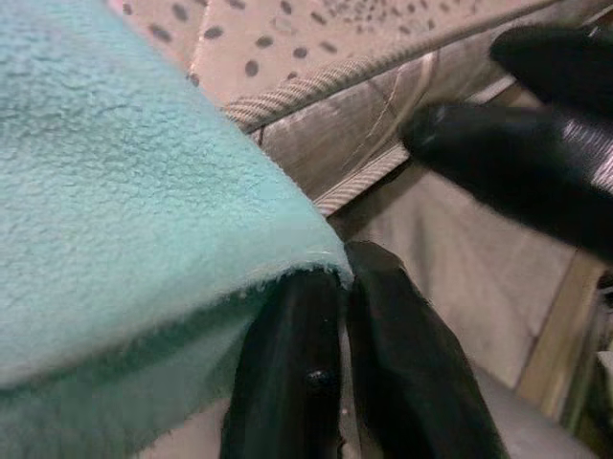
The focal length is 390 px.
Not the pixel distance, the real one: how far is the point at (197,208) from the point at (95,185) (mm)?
18 millimeters.
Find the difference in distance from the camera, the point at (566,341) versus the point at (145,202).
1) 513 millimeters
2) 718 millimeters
2
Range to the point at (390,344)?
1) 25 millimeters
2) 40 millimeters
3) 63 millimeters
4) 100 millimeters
3
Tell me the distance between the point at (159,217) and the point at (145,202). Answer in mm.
4 millimeters.
